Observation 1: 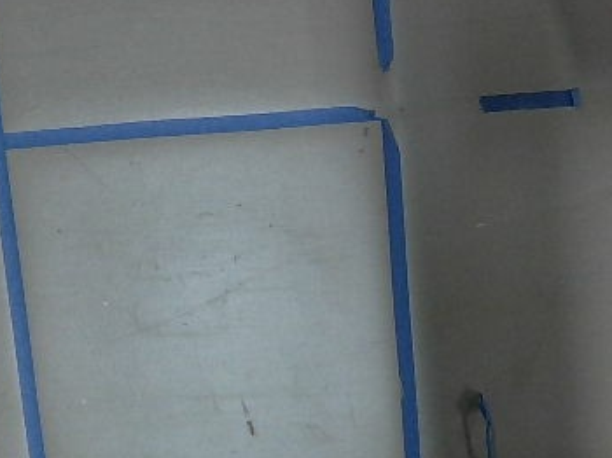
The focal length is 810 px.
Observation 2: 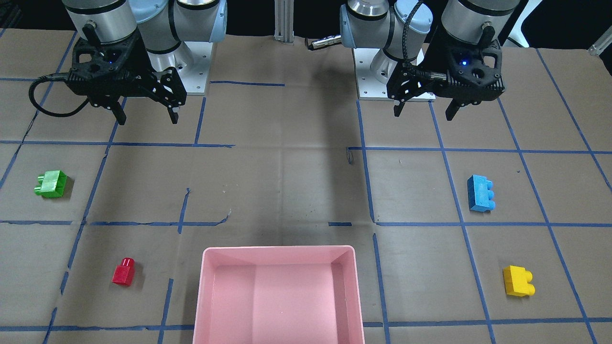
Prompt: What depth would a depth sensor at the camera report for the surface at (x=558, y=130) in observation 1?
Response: 0.482 meters

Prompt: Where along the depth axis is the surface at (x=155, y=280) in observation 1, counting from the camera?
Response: 0.518 meters

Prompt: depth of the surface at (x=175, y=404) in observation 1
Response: 0.532 meters

